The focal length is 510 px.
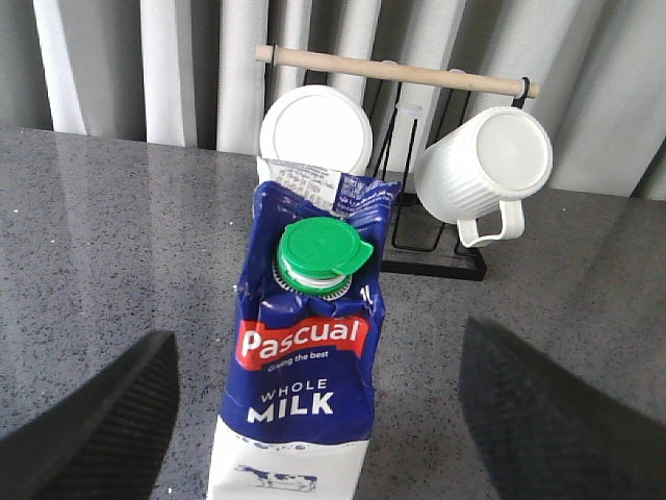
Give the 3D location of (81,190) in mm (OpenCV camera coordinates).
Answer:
(-254, -37, 518)

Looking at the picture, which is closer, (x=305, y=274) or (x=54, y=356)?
(x=305, y=274)

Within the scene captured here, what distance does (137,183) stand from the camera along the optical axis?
21.26 inches

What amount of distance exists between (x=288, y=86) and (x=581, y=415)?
52.8 cm

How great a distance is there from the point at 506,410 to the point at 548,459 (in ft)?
0.044

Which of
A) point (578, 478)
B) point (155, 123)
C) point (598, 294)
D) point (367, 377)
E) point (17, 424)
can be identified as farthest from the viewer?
point (155, 123)

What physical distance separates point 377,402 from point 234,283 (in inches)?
6.23

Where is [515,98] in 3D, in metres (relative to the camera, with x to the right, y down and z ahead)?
(0.160, -0.113, 0.451)

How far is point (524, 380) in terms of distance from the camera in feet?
0.277

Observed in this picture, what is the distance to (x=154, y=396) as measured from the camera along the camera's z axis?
9.4cm

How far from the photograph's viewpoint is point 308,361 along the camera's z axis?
201 mm

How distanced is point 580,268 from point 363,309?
1.395ft

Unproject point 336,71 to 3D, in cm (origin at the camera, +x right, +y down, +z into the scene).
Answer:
(0.2, -13.0, 42.9)

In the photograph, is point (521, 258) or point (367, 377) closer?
point (367, 377)

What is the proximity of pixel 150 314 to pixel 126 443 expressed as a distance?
0.339 metres

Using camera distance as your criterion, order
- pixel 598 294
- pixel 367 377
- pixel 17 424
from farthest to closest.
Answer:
pixel 598 294 > pixel 17 424 > pixel 367 377

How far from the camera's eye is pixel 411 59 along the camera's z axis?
0.556 meters

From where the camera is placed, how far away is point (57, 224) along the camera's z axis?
1.546ft

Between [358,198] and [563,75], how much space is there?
47.9 cm

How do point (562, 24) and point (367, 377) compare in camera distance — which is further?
point (562, 24)

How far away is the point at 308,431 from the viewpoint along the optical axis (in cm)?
21.4

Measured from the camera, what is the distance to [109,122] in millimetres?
609

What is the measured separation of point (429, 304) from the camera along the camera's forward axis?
456 mm
